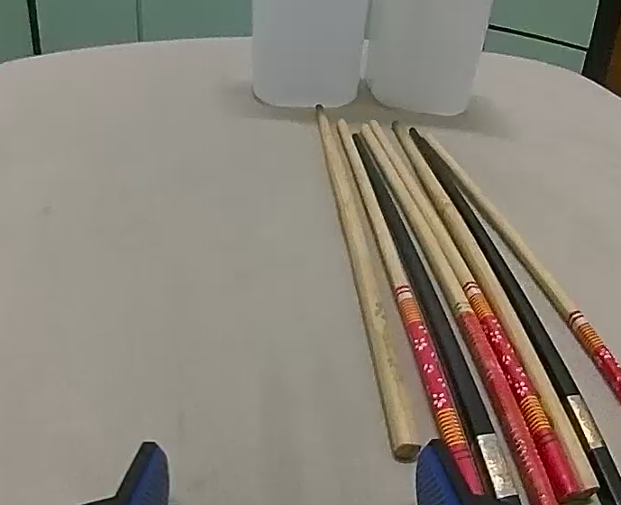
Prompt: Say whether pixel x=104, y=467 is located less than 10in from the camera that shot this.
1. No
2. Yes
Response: 2

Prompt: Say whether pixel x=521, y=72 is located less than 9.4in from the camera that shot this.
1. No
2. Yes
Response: 1

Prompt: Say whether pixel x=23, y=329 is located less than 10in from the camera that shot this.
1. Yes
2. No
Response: 1

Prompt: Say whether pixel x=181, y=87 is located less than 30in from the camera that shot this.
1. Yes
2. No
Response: 1

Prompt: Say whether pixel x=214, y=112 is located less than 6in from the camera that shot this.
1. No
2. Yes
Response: 1

